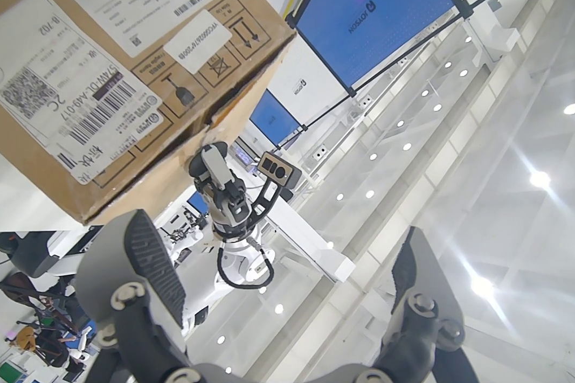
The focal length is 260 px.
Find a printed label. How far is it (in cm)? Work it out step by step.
Location: (76, 101)
Opposite edges: (20, 124), (99, 46)
Apparent size = √((99 - 20)² + (124 - 46)²) = 111 px
Physical size ≈ 7.2 cm
Depth = focal length × physical size / apparent size = 260 × 7.2 / 111 = 16.9 cm
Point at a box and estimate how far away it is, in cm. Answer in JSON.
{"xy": [136, 50], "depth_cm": 17.5}
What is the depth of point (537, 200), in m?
3.970
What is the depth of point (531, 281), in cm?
373.1
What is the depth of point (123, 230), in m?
0.094
